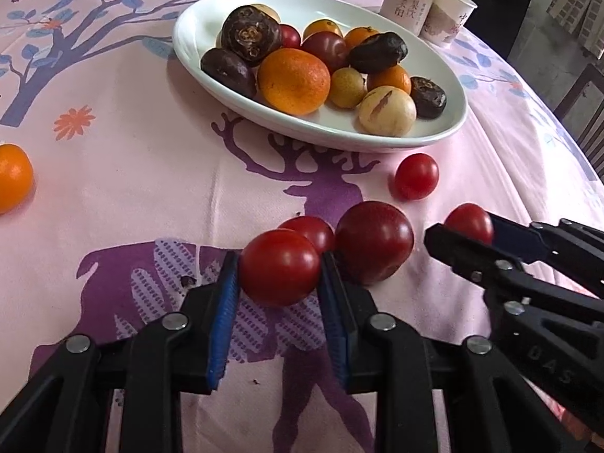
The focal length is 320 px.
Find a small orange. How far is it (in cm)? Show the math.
Location: (295, 79)
Opposite edges: (258, 69), (328, 93)
Span in the image = √((328 − 258)² + (93 − 69)²) = 74 px
Physical span ≈ 4.7 cm
Depth = focal length × physical span / span in the image = 320 × 4.7 / 74 = 20.3 cm
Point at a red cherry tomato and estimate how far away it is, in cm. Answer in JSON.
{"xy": [417, 176], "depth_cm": 18.5}
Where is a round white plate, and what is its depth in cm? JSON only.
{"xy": [309, 6], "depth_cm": 32.9}
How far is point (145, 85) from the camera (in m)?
0.220
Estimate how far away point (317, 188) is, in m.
0.188
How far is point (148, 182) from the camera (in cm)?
16.9
